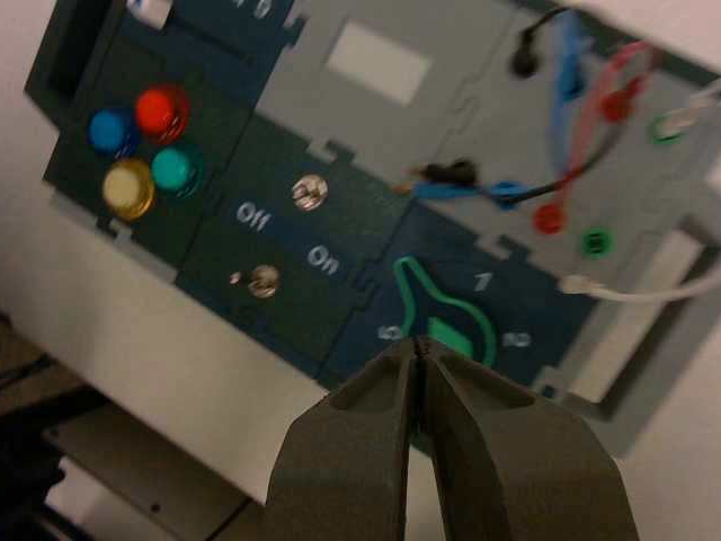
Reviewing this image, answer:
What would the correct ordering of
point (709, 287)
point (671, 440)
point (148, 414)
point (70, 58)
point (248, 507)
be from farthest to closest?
point (248, 507) → point (148, 414) → point (70, 58) → point (671, 440) → point (709, 287)

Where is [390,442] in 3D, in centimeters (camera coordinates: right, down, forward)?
(0.5, 2.8, 7.7)

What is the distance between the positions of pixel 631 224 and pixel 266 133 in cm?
18.6

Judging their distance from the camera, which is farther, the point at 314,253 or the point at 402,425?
the point at 314,253

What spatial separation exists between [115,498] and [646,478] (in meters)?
0.508

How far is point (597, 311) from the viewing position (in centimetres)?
21.4

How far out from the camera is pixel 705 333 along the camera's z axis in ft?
0.660

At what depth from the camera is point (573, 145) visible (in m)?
0.212

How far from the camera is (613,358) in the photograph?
236 millimetres

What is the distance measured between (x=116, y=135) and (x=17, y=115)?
20.4cm

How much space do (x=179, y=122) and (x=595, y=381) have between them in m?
0.264

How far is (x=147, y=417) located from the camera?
40.2 centimetres

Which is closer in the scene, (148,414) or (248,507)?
(148,414)

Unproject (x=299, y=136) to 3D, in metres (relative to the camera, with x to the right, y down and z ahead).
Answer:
(-0.032, -0.070, 0.253)

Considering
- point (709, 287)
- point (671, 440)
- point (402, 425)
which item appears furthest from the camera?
point (671, 440)

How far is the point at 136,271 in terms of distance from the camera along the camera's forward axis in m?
0.389

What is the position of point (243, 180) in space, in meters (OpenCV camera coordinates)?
(-0.063, -0.049, 0.264)

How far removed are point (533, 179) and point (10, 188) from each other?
0.428 meters

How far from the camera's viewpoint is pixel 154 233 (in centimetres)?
28.3

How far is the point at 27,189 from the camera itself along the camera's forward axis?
416 millimetres

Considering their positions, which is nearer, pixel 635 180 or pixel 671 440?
pixel 635 180

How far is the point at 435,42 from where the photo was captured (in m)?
0.229

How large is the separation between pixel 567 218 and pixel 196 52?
21.5cm
